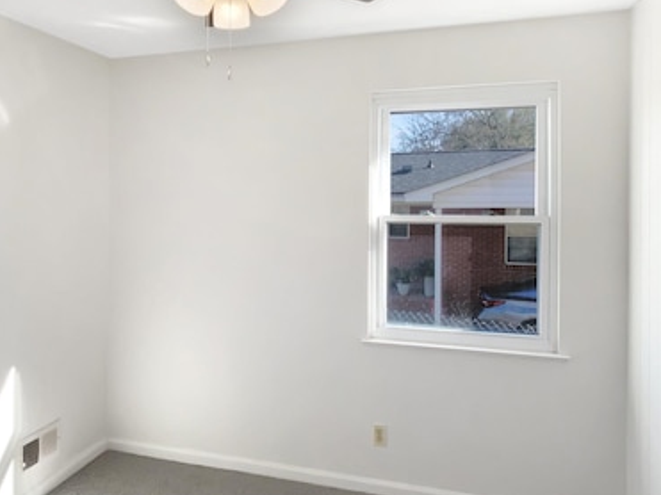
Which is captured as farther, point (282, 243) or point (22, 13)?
point (282, 243)

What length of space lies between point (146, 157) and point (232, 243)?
2.53 ft

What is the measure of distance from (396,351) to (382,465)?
2.08 feet

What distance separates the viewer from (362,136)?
11.2 ft

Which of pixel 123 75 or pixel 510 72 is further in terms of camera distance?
pixel 123 75

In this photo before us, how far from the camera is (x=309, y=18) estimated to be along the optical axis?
121 inches

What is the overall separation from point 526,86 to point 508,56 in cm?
17

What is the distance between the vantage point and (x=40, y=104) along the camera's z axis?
126 inches

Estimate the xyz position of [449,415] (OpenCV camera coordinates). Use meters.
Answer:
(0.62, 0.89, 3.28)

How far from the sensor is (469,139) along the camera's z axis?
3.35 m

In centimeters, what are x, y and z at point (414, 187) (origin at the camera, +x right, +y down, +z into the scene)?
(44, -31, 343)

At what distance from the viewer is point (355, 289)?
11.3 feet

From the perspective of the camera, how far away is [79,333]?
11.6ft

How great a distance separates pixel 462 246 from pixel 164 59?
204 cm

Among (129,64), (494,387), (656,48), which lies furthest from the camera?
(129,64)

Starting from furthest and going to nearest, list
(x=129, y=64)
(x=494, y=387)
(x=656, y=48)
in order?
1. (x=129, y=64)
2. (x=494, y=387)
3. (x=656, y=48)

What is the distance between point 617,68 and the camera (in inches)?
122

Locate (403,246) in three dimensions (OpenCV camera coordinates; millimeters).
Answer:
(387, 2, 3446)

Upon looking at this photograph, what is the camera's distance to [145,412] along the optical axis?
12.4 ft

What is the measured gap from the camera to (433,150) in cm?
340

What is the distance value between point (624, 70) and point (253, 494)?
2795 millimetres

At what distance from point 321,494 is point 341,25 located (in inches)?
96.5
